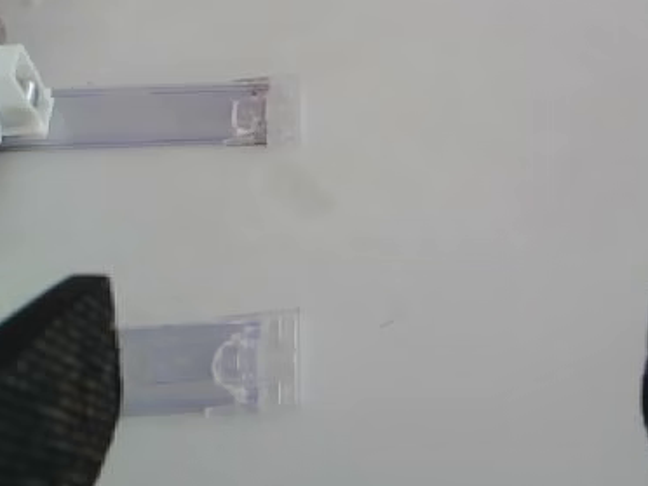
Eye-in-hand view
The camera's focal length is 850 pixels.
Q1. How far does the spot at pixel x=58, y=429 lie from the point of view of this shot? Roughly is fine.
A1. about 11 cm

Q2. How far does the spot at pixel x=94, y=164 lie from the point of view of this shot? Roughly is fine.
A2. about 36 cm

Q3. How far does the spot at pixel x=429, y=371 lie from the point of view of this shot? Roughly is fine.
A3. about 31 cm

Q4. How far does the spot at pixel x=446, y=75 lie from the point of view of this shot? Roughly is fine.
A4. about 38 cm

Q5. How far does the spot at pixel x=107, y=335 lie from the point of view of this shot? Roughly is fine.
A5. about 12 cm

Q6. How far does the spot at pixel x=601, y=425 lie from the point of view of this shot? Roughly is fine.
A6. about 30 cm

